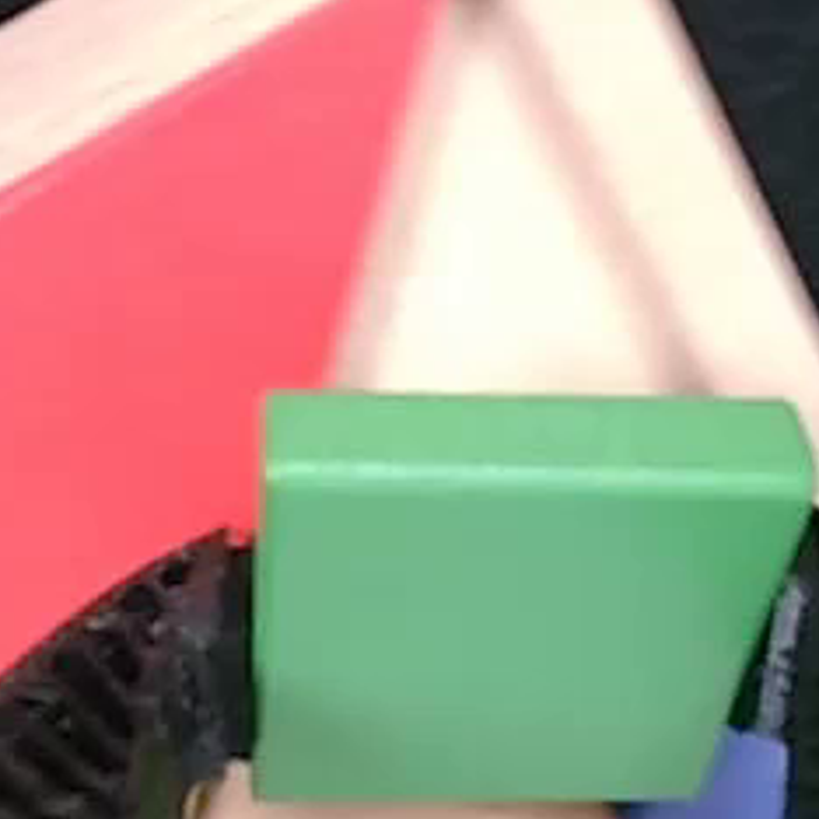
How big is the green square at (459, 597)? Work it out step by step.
Actual size ≈ 3.9 cm
Edge pixels: (256, 594), (767, 603)
Size in the image = sqrt((767 - 256)^2 + (603 - 594)^2) = 511 px
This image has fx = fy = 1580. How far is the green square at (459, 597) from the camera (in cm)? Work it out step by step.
Depth = focal length * actual size / size in the image = 1580 * 3.9 / 511 = 12.1 cm
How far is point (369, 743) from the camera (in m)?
0.127
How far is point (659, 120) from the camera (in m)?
0.135
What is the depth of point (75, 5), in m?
0.125
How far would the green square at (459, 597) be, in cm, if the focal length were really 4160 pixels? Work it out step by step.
Depth = focal length * actual size / size in the image = 4160 * 3.9 / 511 = 31.7 cm
